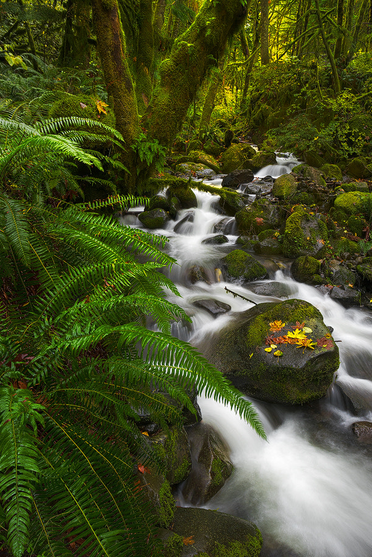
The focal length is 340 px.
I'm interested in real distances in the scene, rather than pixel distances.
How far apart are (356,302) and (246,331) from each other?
266cm

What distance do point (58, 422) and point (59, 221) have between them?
149cm

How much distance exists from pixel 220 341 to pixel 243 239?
3.29 m

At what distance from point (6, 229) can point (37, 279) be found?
0.37 m

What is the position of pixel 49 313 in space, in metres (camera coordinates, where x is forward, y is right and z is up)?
(2.18, -0.84, -0.21)

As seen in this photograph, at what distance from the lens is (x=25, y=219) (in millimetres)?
2459

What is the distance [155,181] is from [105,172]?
1426mm

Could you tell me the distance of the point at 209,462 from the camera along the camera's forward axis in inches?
116

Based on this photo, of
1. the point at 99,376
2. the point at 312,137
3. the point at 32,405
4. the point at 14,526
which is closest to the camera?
the point at 14,526

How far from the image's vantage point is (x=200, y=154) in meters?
11.7

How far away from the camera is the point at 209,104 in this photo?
1163 cm

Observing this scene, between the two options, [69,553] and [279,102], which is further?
[279,102]

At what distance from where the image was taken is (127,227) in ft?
8.71

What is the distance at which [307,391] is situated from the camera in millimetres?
3715

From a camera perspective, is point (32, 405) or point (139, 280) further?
point (139, 280)

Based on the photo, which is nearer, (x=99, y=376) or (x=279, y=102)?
(x=99, y=376)

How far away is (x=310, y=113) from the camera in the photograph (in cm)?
1106

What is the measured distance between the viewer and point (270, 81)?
42.8 ft

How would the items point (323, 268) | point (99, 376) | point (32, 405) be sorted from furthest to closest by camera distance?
1. point (323, 268)
2. point (99, 376)
3. point (32, 405)

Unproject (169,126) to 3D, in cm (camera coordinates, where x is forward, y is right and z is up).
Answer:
(547, -27, 256)

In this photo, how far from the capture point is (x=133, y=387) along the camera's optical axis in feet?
6.30

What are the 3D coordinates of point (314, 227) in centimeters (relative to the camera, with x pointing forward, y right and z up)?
(640, 255, 102)

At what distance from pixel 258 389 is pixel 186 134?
1163 centimetres
